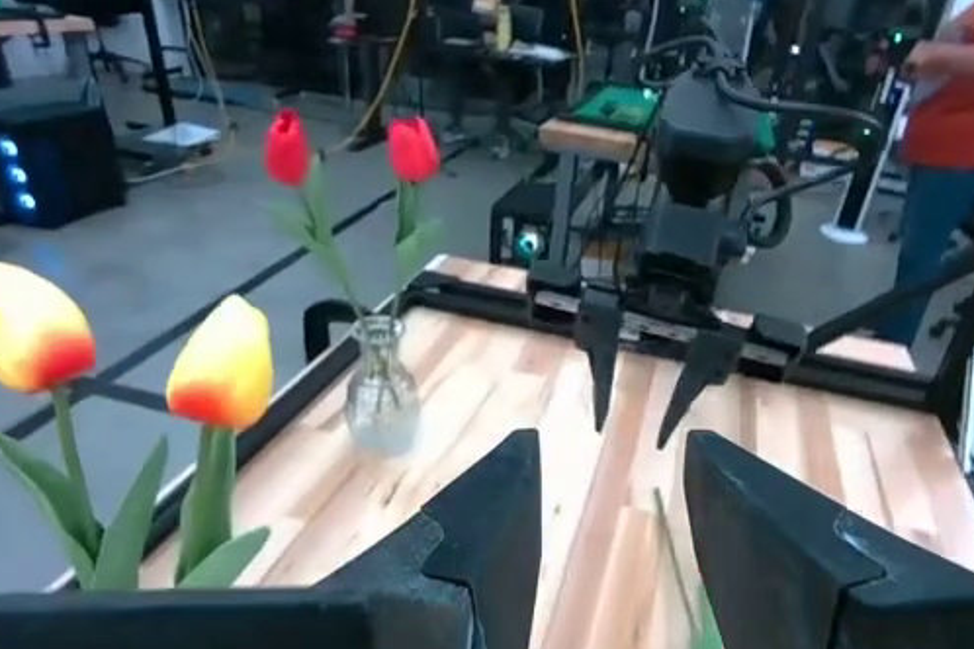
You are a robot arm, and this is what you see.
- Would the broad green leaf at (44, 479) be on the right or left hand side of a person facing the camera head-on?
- right
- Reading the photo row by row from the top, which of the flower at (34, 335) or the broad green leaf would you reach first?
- the flower
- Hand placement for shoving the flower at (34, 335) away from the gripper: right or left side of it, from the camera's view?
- right
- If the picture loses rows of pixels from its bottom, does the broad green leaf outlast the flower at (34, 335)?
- no
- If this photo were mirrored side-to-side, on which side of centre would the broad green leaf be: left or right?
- right
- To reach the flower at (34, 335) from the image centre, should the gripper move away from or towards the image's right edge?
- away from
